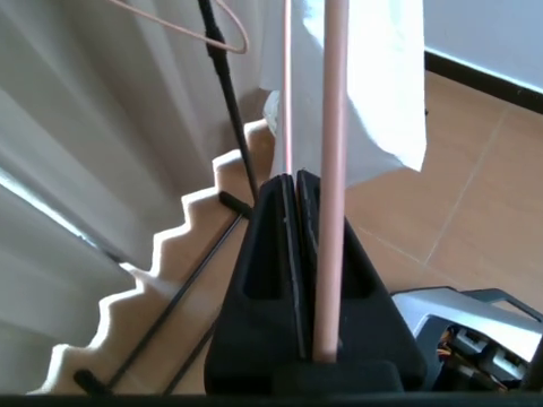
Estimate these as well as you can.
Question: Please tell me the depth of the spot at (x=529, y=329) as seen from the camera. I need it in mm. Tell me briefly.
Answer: The distance between the lens and the spot at (x=529, y=329) is 900 mm.

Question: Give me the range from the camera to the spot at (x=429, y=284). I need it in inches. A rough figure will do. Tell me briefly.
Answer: In camera coordinates, the spot at (x=429, y=284) has a depth of 49 in.

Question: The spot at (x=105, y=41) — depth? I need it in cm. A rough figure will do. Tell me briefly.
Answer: Along the camera's viewing axis, the spot at (x=105, y=41) is 77 cm out.

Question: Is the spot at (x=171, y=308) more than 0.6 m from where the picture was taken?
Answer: Yes.

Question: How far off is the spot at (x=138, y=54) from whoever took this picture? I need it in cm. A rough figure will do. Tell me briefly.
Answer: The spot at (x=138, y=54) appears at a camera distance of 83 cm.

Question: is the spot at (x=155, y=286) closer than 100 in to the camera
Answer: Yes.

